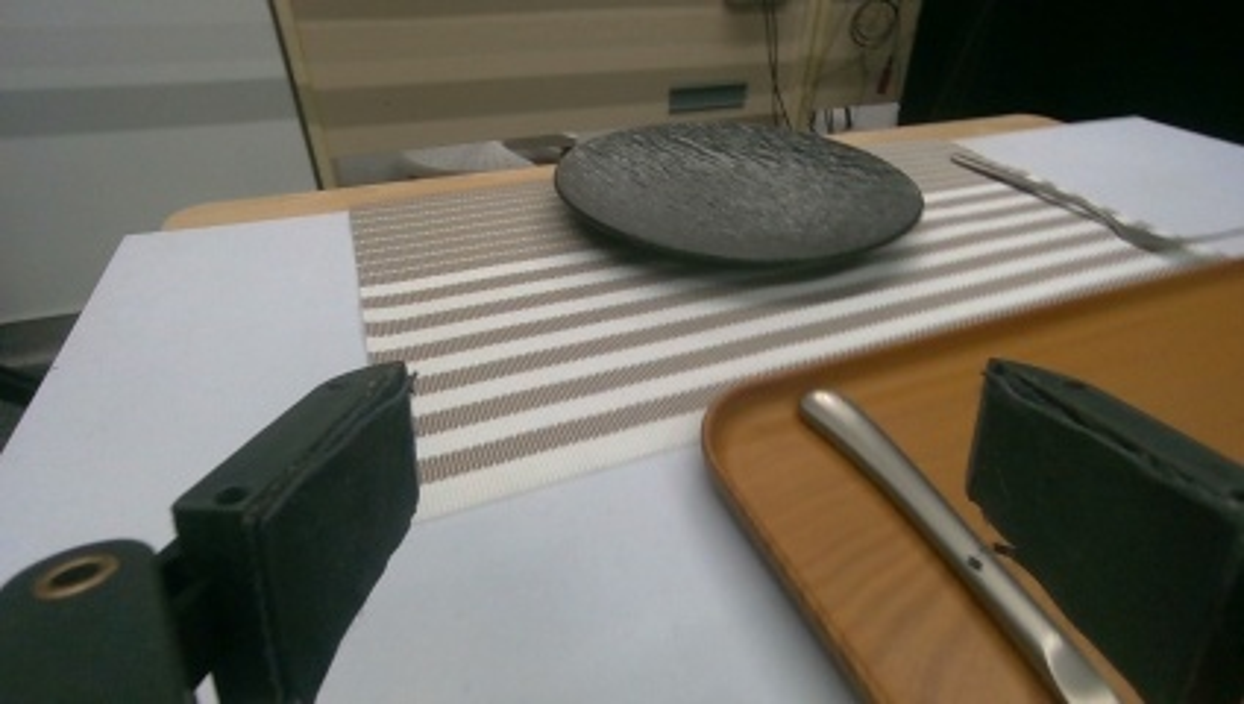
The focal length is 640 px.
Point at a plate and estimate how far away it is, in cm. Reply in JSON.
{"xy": [723, 192], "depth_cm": 38.5}
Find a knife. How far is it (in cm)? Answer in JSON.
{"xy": [831, 415], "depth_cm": 22.0}
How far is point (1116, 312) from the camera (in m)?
0.290
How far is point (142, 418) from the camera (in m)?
0.222
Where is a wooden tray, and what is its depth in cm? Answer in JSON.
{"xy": [1145, 341], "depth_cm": 27.3}
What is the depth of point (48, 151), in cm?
107.8
